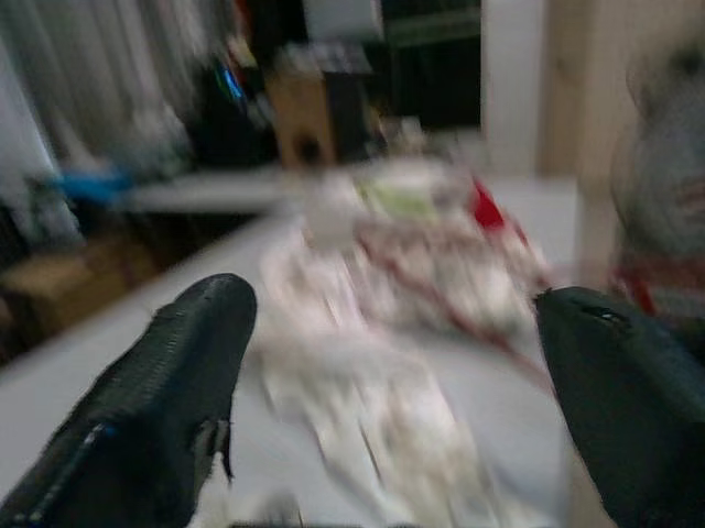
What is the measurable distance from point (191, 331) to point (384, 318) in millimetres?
516

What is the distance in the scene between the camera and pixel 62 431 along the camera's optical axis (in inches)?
2.22

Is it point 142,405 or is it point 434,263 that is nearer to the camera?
point 142,405

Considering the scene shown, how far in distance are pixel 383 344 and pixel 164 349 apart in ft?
1.430

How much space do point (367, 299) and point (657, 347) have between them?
524 mm

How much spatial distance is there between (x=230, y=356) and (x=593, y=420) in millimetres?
67

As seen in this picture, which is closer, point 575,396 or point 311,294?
point 575,396

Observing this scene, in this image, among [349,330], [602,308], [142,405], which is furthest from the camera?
[349,330]

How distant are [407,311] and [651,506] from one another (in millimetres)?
532

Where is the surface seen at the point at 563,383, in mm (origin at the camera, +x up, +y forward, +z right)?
(-24, 90, 42)

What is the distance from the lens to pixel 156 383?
61mm

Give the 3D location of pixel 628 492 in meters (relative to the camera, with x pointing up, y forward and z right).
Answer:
(-0.036, 0.071, 0.043)

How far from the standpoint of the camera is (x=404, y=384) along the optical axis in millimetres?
469

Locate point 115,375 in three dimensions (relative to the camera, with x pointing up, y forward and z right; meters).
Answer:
(-0.015, 0.062, -0.033)

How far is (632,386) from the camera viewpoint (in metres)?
0.069

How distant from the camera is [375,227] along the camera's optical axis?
0.652m

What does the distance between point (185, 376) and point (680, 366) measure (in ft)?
0.239

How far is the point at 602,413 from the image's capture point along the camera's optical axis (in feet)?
0.252

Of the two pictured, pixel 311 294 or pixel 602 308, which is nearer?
pixel 602 308

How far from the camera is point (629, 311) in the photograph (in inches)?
3.14

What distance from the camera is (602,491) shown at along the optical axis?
0.077 metres

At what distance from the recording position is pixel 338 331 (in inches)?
19.94

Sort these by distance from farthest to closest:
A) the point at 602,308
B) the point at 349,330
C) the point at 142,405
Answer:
the point at 349,330
the point at 602,308
the point at 142,405
